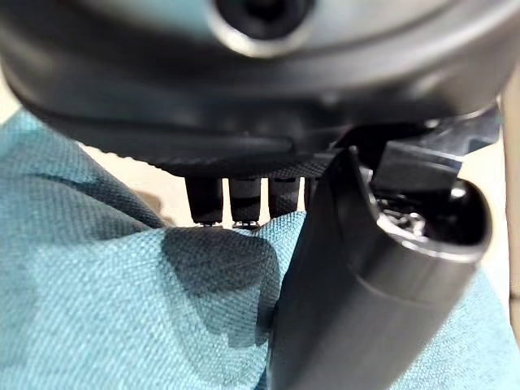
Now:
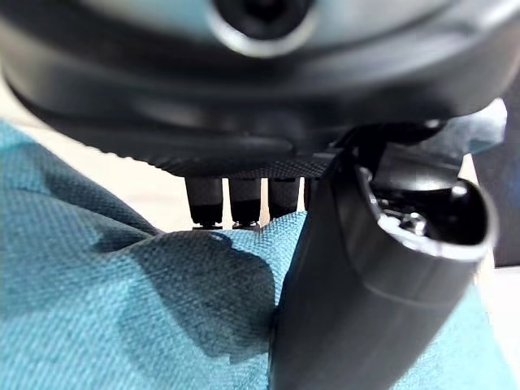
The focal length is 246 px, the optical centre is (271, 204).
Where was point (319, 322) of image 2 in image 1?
on the gripper
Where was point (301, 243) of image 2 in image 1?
on the gripper
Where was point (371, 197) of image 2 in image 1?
on the gripper
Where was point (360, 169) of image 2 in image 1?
on the gripper
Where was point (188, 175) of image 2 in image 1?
on the gripper
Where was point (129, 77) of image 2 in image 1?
on the gripper
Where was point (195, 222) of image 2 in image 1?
on the gripper
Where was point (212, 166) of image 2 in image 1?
on the gripper
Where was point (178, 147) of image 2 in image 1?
on the gripper
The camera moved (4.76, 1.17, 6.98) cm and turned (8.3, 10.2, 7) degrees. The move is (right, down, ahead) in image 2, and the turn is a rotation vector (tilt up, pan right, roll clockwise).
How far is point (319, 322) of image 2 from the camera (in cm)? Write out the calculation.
Match in image 1: it moves with the camera, so can't triangulate
Depth by eye ≈ 8.0 cm
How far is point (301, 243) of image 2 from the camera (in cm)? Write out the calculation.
Match in image 1: it moves with the camera, so can't triangulate
Depth by eye ≈ 8.7 cm
